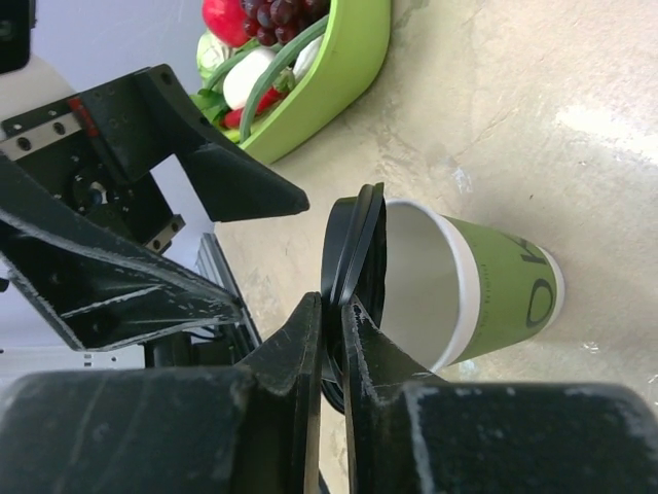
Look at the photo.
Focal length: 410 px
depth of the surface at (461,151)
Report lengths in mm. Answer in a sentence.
That's 301 millimeters.

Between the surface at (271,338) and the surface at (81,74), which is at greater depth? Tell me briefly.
The surface at (81,74), by depth.

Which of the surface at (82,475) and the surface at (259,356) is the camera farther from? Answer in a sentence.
The surface at (259,356) lies farther out.

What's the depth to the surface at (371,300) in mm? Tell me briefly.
145 millimeters from the camera.

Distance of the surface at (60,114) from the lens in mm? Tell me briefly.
Approximately 198 millimeters.

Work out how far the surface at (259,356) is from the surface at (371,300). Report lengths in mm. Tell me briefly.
Around 65 millimeters.

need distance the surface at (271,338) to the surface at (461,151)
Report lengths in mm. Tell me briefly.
Best guess: 249 millimeters.

